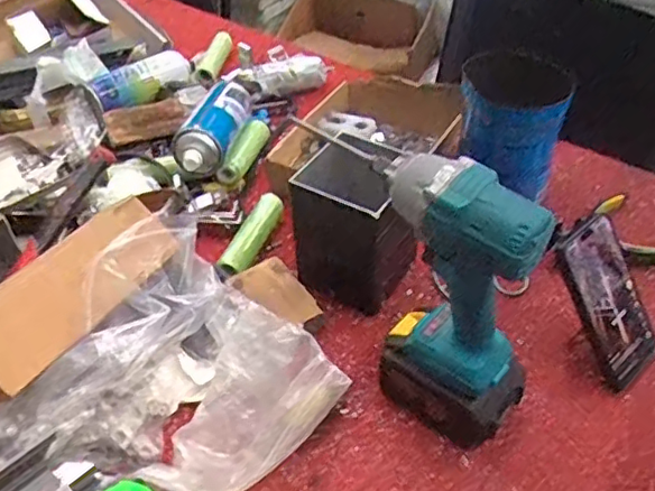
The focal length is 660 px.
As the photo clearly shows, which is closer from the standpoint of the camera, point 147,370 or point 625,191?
point 147,370

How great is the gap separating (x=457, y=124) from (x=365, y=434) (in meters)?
0.36

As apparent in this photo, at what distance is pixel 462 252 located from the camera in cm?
46.0

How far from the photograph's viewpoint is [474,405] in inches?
20.76

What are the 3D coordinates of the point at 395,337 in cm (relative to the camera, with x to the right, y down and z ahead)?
(5.9, 8.0, 57.0)

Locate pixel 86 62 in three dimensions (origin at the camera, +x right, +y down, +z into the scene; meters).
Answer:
(-0.291, -0.222, 0.810)

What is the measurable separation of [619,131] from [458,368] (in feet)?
2.57

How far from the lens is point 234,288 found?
661 millimetres

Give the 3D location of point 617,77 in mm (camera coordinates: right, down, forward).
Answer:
(439, -254, 993)

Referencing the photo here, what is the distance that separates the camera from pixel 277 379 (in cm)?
54.7

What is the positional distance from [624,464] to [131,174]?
57.5 cm

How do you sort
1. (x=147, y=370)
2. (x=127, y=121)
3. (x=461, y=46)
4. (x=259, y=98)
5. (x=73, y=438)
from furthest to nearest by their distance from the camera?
(x=461, y=46)
(x=259, y=98)
(x=127, y=121)
(x=147, y=370)
(x=73, y=438)

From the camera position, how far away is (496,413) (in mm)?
531

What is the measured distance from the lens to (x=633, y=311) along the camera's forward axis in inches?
22.52

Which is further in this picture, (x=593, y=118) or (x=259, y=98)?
(x=593, y=118)

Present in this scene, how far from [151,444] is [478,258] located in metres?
0.32

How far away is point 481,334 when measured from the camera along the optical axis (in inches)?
20.41

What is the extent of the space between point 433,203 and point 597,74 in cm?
72.8

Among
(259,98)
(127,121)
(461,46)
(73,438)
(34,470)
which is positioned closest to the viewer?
(34,470)

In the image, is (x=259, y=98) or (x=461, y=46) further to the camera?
(x=461, y=46)

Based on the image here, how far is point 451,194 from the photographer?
44.7cm

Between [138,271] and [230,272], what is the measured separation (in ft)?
0.38

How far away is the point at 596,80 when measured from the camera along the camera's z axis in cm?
101.8
